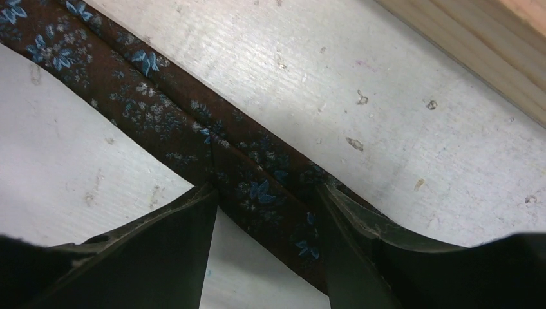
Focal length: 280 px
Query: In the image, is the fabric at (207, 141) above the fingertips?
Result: yes
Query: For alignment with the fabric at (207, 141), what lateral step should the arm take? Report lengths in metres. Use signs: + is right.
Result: -0.030
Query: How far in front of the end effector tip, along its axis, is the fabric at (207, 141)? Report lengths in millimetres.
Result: 17
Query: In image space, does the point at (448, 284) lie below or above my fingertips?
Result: below
